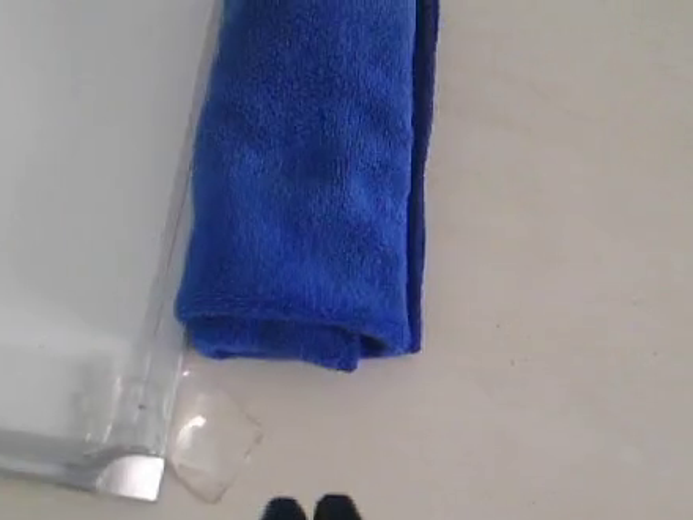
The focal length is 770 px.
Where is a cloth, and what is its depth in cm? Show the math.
Location: (309, 237)
Edges: (193, 174), (423, 186)
Size in pixels = √((423 - 193)² + (186 - 174)²) = 230 px
True size ≈ 7.7 cm
Distance from the camera = focal length × true size / size in pixels = 770 × 7.7 / 230 = 25.8 cm
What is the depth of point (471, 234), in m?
0.280
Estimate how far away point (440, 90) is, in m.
0.289
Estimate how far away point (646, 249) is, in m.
0.283
